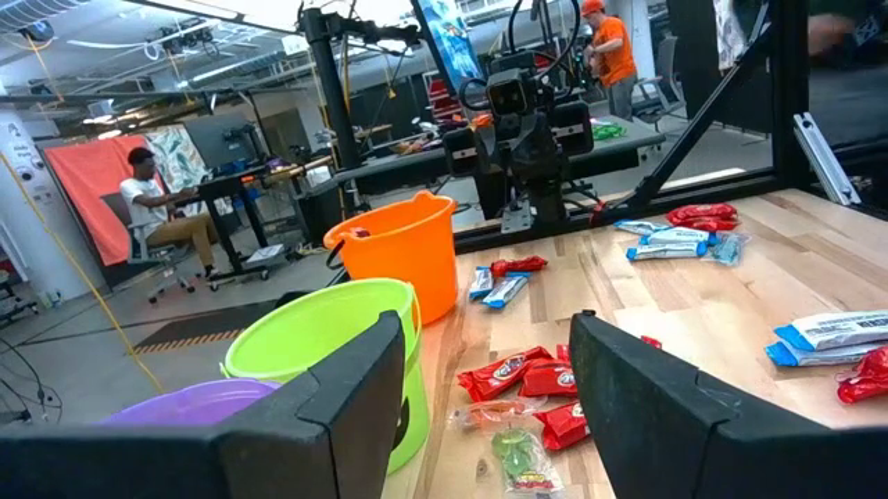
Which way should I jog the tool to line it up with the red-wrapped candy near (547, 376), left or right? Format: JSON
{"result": "right"}
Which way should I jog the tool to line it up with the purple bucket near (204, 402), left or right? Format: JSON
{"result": "left"}
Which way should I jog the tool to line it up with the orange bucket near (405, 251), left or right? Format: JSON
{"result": "left"}
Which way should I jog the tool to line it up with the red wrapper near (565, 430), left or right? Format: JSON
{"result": "right"}
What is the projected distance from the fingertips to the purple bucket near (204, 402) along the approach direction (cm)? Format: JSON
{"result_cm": 10.9}
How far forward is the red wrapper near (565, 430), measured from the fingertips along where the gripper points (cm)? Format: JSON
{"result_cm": 15.8}
